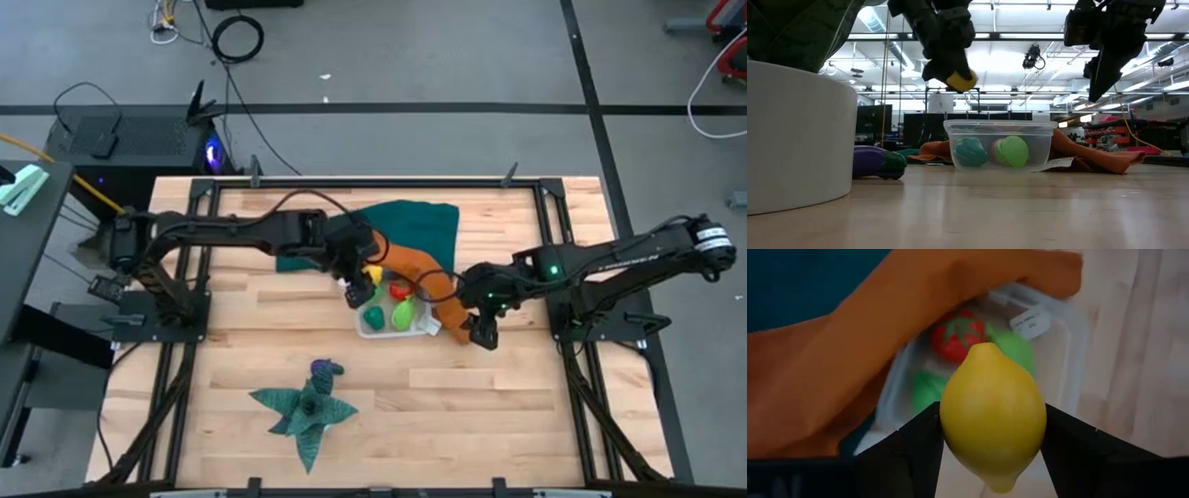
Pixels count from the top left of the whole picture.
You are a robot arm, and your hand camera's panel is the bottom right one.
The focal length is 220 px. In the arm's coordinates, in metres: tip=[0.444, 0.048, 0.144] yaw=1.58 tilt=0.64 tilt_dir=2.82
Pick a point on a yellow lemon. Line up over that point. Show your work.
Yellow lemon: at (992, 415)
Spot straight below the gripper: (989, 414)
Error right in the picture ~ -0.008 m
Error up in the picture ~ -0.003 m
Picture right, in the arm's axes = (cos(yaw), sin(yaw)) = (cos(1.58), sin(1.58)) = (-0.009, 1.000)
Picture up, in the arm's axes = (-sin(yaw), cos(yaw)) = (-1.000, -0.009)
Move = error right * picture right + error up * picture up = -0.008 * (-0.009, 1.000) + (-0.003) * (-1.000, -0.009) = (0.003, -0.008) m
Goal = tip + move = (0.444, 0.048) + (0.003, -0.008) = (0.447, 0.040) m
Distance to move = sqrt(0.003**2 + (-0.008)**2) = 0.009 m
Lined up already (within 0.02 m)? 0.009 < 0.02, so yes
